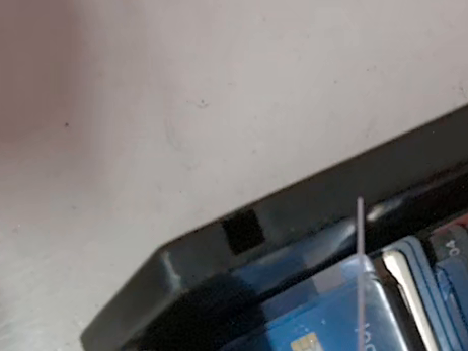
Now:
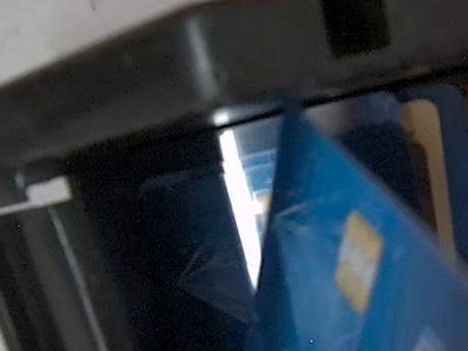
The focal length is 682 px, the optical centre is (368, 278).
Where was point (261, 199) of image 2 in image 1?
[292, 344]
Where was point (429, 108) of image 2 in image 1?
[396, 256]
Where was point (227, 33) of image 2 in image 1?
[178, 258]
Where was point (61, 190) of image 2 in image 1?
out of view
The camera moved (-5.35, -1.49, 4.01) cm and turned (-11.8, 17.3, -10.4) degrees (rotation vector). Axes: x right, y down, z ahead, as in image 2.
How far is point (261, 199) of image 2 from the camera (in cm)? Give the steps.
Match in image 1: (292, 344)
Lens distortion: small, but non-square pixels can throw off triangulation
Estimated depth ≈ 13.1 cm
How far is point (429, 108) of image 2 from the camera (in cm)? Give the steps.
Match in image 1: (396, 256)
Lens distortion: small, but non-square pixels can throw off triangulation
Estimated depth ≈ 13.2 cm
